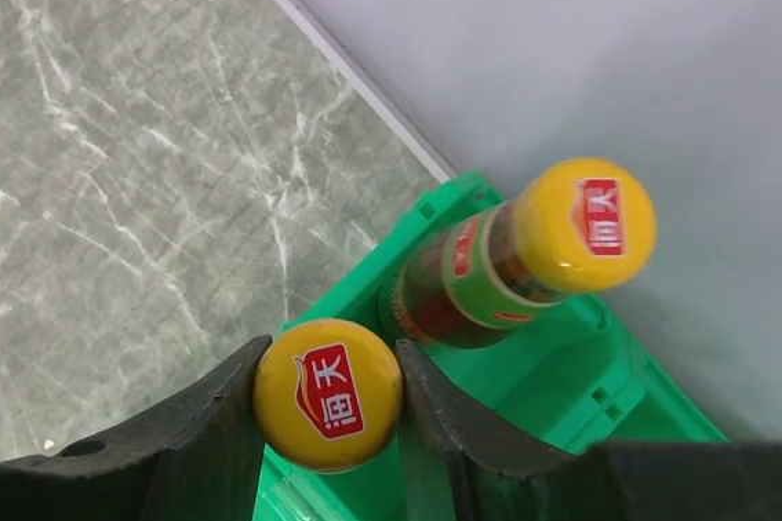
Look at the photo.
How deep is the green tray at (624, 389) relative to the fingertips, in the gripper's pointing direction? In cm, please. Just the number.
3.8
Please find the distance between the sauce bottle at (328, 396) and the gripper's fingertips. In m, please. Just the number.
0.031
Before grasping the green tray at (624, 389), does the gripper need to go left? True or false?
false
